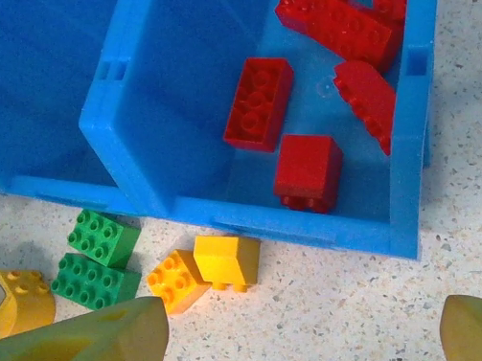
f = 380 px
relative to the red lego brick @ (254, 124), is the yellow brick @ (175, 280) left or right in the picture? Left
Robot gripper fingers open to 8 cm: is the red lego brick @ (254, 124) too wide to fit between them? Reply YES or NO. NO
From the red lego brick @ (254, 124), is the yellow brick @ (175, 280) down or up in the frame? Down
